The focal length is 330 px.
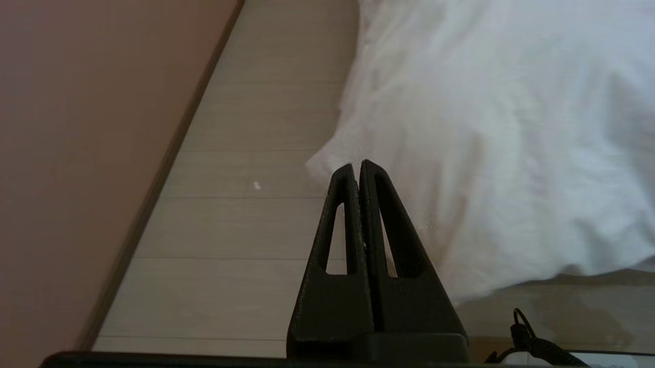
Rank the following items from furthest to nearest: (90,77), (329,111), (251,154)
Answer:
1. (329,111)
2. (251,154)
3. (90,77)

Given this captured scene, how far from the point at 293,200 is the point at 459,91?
65.7 centimetres

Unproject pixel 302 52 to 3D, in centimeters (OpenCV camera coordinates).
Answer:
(-11.8, -60.8, 147.8)

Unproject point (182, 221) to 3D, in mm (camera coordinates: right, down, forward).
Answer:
(-411, 89, 936)

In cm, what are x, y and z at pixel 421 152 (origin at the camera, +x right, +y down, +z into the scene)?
(10.9, -4.3, 39.2)

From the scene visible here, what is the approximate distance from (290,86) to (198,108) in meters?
0.362

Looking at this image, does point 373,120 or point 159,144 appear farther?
point 159,144

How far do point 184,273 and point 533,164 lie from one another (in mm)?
795

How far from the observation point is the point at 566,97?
1.068 ft

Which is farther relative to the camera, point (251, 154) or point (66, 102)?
point (251, 154)

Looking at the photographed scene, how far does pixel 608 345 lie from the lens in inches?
27.10

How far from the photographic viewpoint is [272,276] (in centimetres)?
81.9

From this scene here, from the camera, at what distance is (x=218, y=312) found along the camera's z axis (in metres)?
0.771

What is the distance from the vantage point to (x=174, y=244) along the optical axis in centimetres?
88.9

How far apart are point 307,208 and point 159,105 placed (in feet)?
1.788

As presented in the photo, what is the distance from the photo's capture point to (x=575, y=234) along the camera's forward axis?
0.329 meters

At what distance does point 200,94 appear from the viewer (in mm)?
1268

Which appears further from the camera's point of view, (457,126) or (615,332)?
(615,332)

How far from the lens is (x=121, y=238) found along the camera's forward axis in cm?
83.8

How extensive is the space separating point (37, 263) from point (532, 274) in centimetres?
79.7

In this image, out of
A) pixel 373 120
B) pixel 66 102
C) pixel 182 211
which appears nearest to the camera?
pixel 373 120

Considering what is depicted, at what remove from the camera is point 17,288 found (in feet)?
1.895

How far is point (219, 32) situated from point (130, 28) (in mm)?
634
